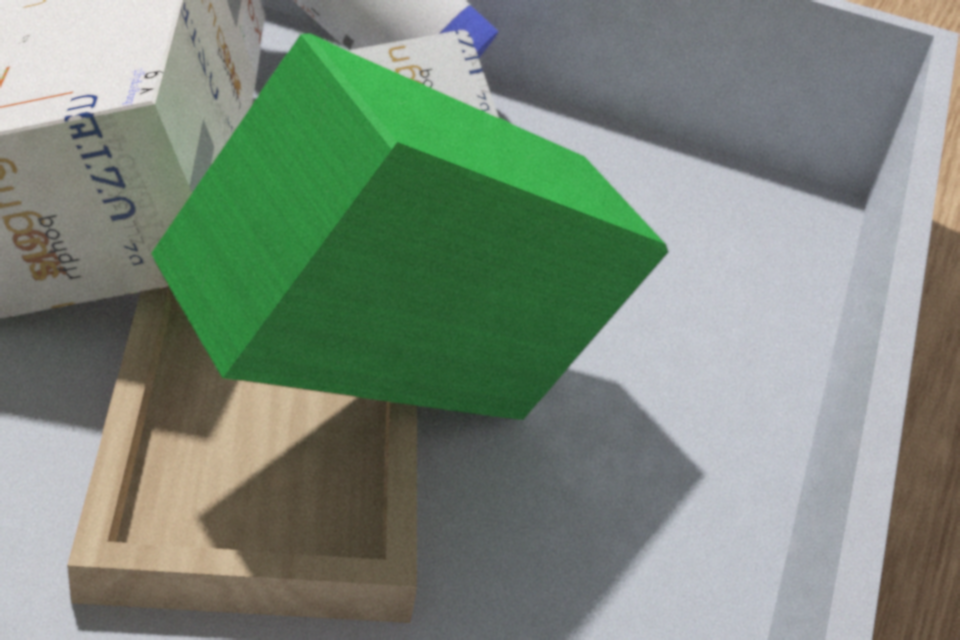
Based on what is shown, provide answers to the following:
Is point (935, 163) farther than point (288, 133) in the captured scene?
Yes

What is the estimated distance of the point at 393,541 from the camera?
1.040 feet

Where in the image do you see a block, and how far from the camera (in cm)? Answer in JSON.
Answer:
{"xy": [398, 244], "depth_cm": 28.9}

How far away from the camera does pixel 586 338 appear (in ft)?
1.196

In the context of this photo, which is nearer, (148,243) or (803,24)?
(148,243)

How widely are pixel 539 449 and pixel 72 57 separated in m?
0.175

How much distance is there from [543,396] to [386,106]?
0.404ft

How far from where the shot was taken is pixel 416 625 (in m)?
0.316

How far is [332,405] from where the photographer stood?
36.8 centimetres

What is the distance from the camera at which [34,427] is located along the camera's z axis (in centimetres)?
34.8

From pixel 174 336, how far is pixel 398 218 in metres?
0.126

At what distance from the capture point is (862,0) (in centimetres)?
67.3

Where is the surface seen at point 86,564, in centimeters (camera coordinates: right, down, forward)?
(-9.3, 5.8, 29.8)

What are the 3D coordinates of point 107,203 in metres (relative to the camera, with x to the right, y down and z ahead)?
(-0.102, -0.032, 0.346)

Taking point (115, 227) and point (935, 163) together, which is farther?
point (935, 163)

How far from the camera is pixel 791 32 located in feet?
1.585

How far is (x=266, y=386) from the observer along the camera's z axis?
37.0 cm

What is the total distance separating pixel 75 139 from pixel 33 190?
0.021 m
